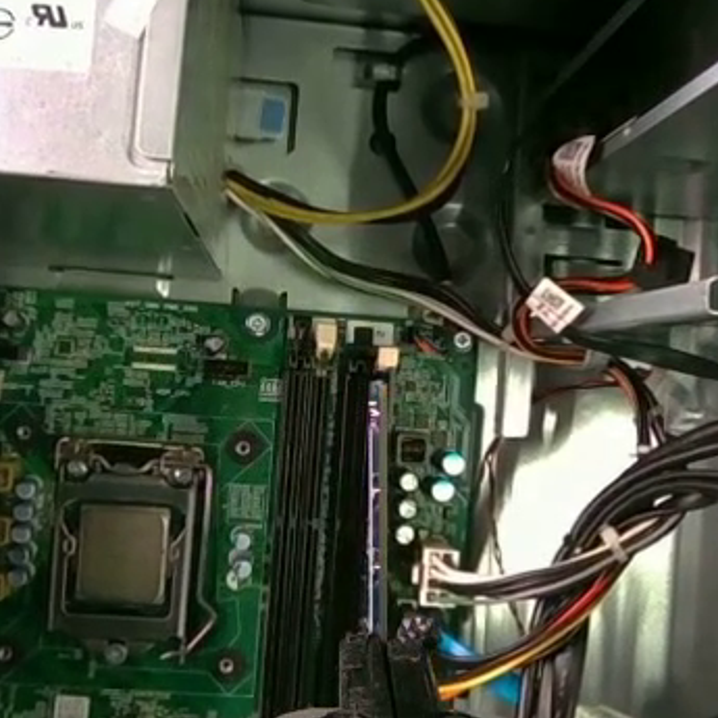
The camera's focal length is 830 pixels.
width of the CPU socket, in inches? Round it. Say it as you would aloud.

two inches

